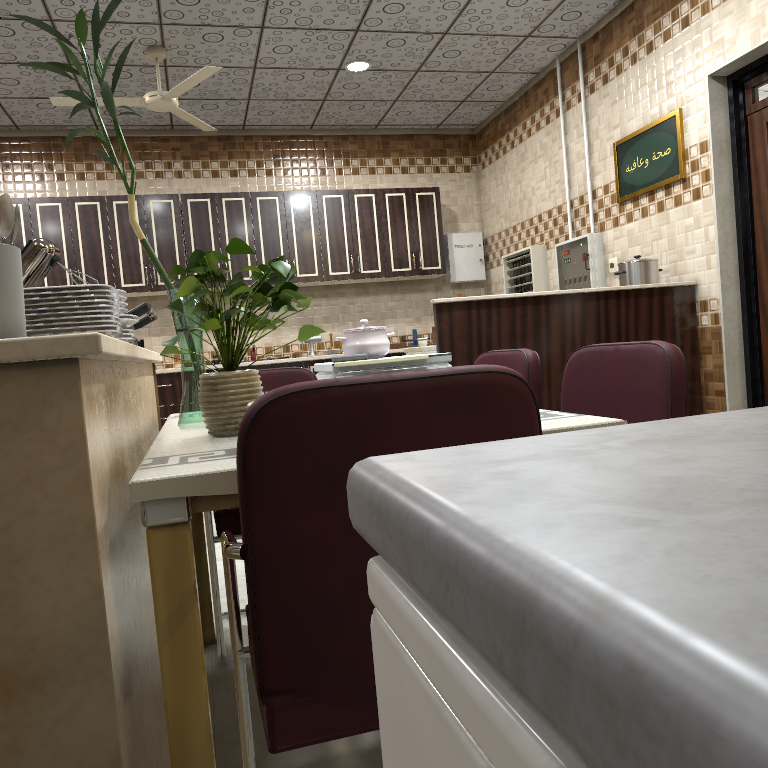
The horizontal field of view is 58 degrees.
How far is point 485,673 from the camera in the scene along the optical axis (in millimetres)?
182

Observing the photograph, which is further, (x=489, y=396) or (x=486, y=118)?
(x=486, y=118)

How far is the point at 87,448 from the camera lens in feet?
2.90

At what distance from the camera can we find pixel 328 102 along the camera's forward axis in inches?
226.50

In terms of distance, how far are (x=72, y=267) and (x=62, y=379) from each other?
525.8 centimetres

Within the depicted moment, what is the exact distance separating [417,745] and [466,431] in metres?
0.68

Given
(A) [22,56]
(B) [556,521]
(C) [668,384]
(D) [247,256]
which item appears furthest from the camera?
(D) [247,256]

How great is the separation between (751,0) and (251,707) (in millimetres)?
3884

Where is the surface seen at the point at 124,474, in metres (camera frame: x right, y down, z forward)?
(-0.460, 0.161, 1.233)

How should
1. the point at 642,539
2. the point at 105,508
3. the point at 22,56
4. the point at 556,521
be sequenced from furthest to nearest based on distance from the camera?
the point at 22,56
the point at 105,508
the point at 556,521
the point at 642,539

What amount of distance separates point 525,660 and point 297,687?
84.8cm

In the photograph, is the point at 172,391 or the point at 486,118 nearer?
the point at 172,391

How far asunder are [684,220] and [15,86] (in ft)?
15.06

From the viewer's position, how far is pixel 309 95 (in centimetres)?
556.2

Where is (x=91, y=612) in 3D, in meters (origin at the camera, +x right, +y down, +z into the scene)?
(-0.374, 0.292, 0.889)

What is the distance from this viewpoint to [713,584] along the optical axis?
0.13 meters

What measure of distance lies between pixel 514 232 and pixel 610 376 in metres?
4.82

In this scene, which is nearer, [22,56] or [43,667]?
[43,667]

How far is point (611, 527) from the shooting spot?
0.562 ft

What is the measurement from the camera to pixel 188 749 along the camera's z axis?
3.229ft

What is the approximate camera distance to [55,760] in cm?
88.2

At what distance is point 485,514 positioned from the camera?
0.640ft

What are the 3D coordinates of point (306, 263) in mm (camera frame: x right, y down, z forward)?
(-679, -1055, 6085)
